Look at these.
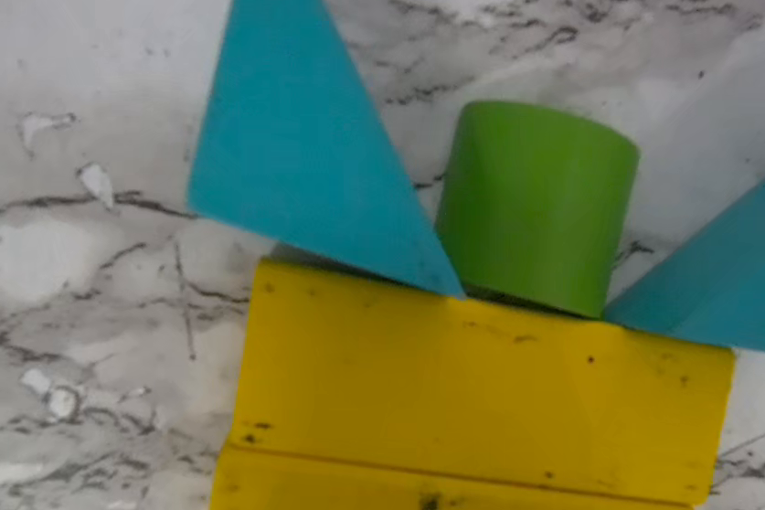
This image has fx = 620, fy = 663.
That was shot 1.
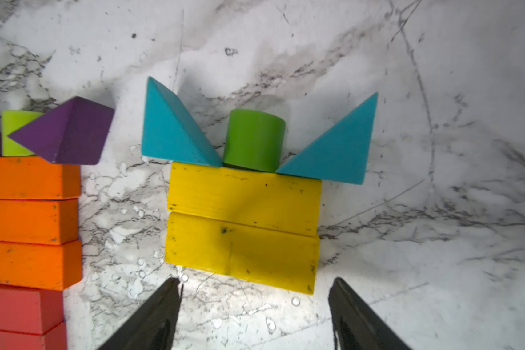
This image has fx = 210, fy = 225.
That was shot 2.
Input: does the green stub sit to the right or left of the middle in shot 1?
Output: right
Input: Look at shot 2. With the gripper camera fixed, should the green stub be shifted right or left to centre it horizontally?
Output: right
